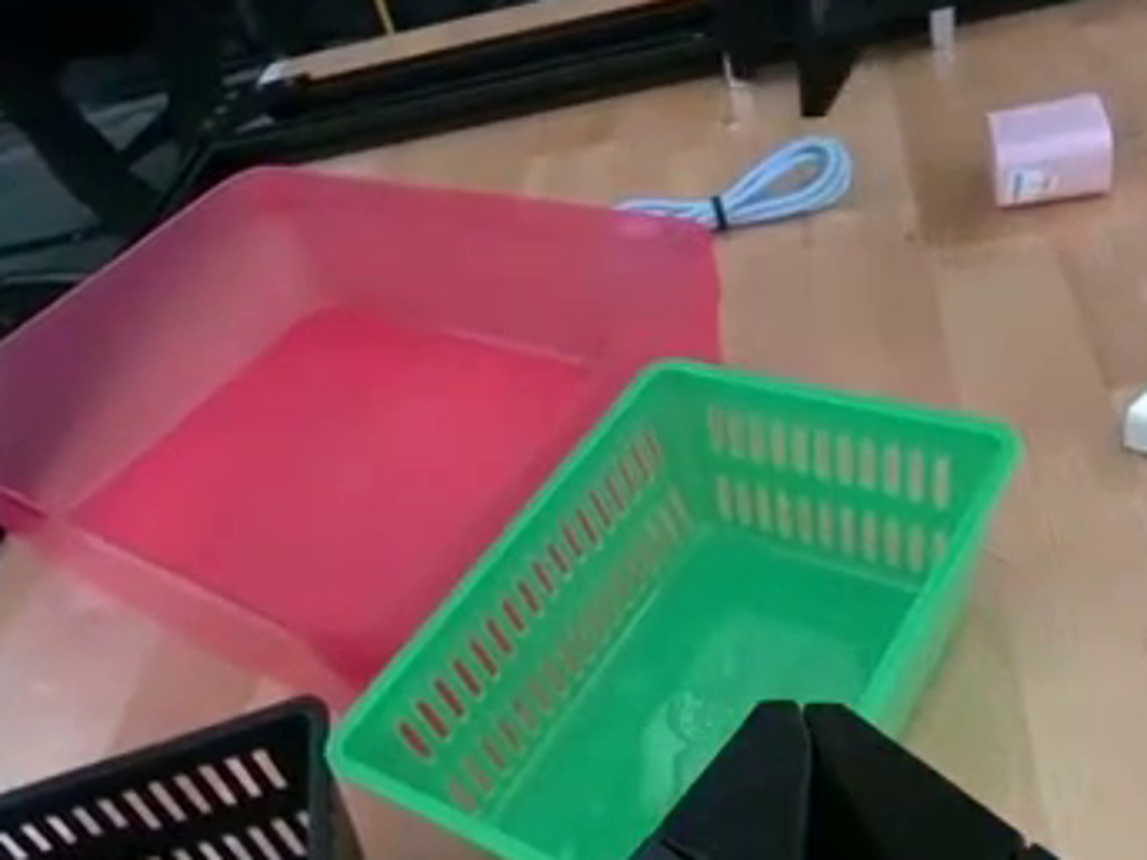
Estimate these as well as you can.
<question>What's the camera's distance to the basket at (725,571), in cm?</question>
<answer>I'd estimate 33 cm.</answer>
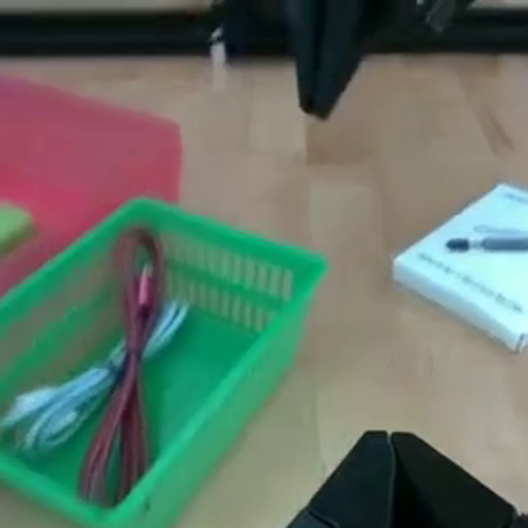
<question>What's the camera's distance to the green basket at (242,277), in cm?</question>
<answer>I'd estimate 31 cm.</answer>
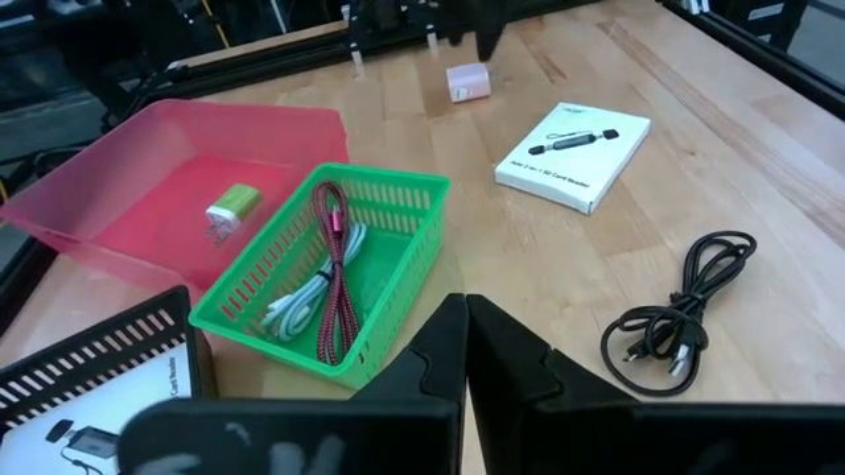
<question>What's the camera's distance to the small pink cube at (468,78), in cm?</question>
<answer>I'd estimate 45 cm.</answer>
